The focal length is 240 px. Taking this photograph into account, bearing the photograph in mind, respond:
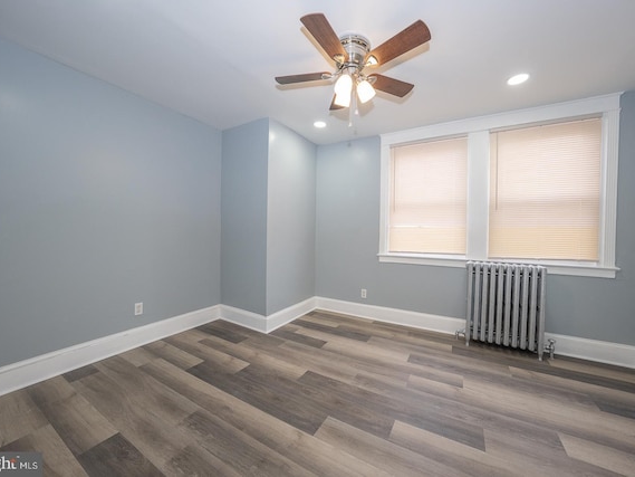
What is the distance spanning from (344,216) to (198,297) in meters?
2.21

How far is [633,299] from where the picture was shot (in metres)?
2.11

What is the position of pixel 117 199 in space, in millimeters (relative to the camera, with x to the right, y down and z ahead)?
(-1894, -373, 2340)

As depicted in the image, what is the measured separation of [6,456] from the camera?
1.29 meters

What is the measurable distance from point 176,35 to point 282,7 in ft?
2.56

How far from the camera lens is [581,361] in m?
2.21

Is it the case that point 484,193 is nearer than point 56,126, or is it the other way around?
point 56,126

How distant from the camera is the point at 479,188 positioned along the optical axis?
2.69m

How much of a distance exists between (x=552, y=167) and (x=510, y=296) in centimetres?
139

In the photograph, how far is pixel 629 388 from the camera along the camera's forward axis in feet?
5.96

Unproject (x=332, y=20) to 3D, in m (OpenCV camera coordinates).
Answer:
(0.09, -1.33, 1.47)

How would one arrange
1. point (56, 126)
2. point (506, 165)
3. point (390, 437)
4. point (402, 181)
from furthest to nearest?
point (402, 181) > point (506, 165) > point (56, 126) > point (390, 437)

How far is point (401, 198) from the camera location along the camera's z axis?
125 inches

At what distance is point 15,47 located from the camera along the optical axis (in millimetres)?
1797

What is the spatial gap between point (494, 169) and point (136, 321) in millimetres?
4145

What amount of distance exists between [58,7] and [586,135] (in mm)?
4255

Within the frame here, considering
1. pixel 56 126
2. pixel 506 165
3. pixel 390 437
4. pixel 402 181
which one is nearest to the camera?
pixel 390 437

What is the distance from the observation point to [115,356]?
228 centimetres

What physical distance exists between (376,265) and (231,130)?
8.58 feet

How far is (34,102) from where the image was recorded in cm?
189

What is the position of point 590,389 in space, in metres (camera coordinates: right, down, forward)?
(2.12, 1.16, 1.81)

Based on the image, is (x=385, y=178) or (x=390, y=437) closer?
(x=390, y=437)
